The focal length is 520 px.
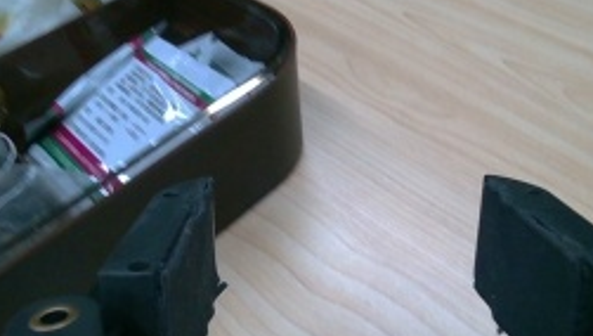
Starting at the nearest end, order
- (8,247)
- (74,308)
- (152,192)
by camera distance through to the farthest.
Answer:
(74,308), (8,247), (152,192)

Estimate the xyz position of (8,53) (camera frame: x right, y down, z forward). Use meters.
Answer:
(-0.140, -0.056, 0.251)

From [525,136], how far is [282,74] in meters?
0.137

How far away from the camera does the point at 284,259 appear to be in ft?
0.744

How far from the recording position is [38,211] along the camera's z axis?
0.185m

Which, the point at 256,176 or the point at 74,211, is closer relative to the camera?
the point at 74,211

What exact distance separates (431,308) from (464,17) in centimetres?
21.1

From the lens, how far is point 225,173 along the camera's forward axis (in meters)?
0.215

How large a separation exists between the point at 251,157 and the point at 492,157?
12.4 cm

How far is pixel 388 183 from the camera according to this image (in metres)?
0.251

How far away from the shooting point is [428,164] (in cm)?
25.8

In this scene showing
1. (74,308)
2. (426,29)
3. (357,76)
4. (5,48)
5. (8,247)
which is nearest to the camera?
(74,308)

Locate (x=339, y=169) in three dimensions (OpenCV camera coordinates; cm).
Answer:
(2.2, 0.1, 25.9)

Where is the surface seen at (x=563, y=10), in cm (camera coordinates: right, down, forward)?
(17.7, -10.4, 33.7)

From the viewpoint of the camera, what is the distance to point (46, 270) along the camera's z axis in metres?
0.169

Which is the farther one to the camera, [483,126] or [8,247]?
[483,126]

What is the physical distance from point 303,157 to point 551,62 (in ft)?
0.532

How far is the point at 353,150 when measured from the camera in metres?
0.267

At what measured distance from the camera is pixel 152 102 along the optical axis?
0.716ft

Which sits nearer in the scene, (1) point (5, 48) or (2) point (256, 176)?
(2) point (256, 176)

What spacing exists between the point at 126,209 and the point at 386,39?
211mm

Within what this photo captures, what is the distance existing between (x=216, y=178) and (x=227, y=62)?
0.076 m

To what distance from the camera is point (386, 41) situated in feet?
1.071
